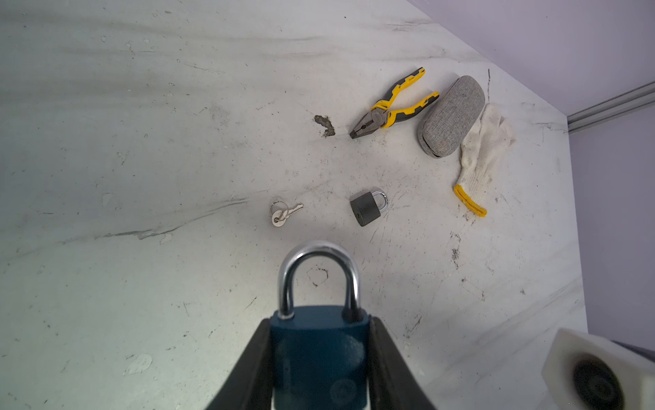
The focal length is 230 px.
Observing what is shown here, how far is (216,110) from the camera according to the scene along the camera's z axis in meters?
0.242

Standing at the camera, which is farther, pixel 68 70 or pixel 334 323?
pixel 68 70

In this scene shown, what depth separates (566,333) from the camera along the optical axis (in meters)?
0.116

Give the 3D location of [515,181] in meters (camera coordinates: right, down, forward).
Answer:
(0.358, -0.035, 0.423)

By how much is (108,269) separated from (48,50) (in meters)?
0.185

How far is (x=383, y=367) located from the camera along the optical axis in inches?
2.78

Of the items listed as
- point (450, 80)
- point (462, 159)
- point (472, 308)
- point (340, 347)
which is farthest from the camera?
point (450, 80)

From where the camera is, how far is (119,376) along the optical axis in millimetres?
179

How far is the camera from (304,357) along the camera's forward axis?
7.9 cm

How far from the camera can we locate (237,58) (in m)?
0.261

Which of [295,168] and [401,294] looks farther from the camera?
[401,294]

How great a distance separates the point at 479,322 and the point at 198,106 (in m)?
0.445

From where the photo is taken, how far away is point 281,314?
0.292 feet

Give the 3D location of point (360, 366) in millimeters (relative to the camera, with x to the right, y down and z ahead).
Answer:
(14, 54, 81)

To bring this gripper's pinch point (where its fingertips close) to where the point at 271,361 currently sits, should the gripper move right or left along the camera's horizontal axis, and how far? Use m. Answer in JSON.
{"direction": "left", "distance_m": 0.017}

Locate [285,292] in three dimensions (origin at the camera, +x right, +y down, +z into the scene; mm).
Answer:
(-15, 34, 93)

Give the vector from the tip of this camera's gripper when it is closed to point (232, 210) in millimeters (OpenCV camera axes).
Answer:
(-89, -42, 137)

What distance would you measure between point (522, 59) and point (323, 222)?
0.542 meters

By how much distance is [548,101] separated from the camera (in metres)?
0.545

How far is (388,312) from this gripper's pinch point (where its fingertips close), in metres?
0.214

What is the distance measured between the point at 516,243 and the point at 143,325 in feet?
1.718

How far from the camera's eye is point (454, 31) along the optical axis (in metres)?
0.447

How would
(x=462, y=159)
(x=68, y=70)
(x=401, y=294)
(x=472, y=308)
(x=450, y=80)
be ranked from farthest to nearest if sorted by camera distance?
1. (x=450, y=80)
2. (x=462, y=159)
3. (x=472, y=308)
4. (x=401, y=294)
5. (x=68, y=70)

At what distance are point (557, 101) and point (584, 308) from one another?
42.4cm

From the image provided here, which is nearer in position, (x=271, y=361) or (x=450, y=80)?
(x=271, y=361)

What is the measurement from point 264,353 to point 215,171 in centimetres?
19.4

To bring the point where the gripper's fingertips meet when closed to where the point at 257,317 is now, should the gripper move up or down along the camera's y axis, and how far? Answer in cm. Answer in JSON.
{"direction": "down", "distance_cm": 5.3}
